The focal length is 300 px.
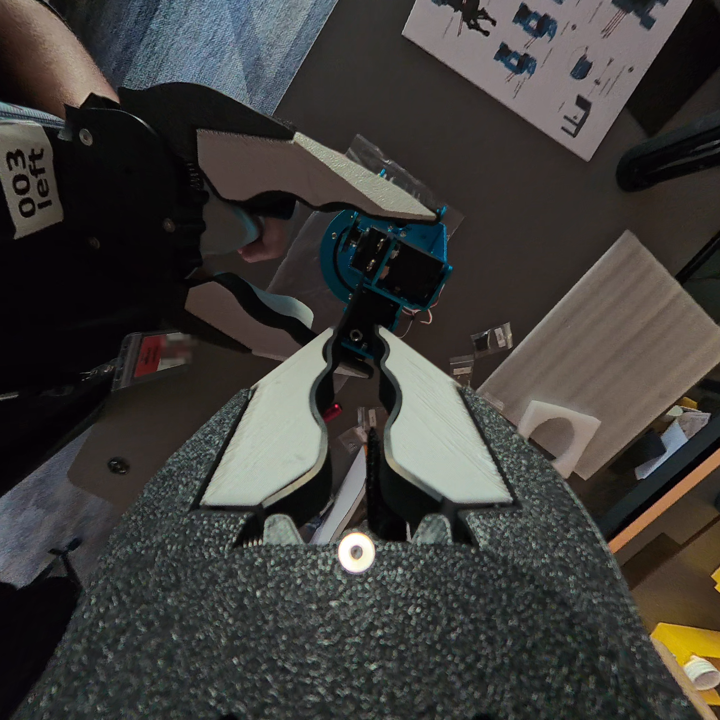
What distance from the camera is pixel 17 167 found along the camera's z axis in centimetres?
10.9

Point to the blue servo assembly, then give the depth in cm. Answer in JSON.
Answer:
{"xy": [393, 269], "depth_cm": 13.9}

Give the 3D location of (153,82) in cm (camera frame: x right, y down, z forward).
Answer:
(-79.2, -106.2, 115.6)

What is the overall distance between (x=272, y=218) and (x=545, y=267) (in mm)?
423

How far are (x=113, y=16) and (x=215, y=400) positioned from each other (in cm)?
159.8

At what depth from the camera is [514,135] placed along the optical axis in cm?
38.8

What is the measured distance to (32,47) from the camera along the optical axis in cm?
16.6

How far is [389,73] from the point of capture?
365 mm

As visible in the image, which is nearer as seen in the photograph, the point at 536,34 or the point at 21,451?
the point at 21,451

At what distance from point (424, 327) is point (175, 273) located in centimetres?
35.8

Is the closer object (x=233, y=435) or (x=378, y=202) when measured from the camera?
(x=233, y=435)

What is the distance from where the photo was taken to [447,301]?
1.458 feet

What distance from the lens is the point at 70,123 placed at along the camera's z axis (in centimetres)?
12.4

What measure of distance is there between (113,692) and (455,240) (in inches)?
18.36

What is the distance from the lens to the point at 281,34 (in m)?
1.133

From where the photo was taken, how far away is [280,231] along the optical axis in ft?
0.584

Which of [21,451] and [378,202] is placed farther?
[21,451]

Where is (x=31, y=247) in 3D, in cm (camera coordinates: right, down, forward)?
(-32.1, -11.0, 29.5)

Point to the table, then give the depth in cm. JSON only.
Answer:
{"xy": [487, 163], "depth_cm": 39.6}
